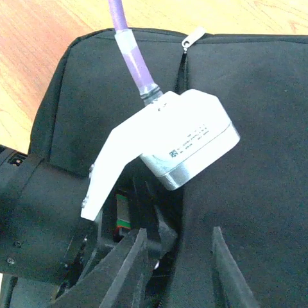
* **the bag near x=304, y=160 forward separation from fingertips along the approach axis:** 0.072m
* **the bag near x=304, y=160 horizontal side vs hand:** Right
